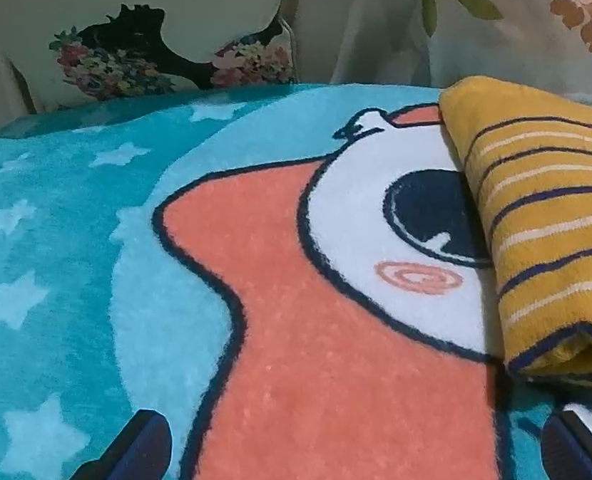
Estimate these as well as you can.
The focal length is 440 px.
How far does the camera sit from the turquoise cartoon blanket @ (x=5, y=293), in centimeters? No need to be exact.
Depth: 26 centimeters.
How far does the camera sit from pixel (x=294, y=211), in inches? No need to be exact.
Looks like 11 inches.
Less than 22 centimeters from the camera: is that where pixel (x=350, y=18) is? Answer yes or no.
No
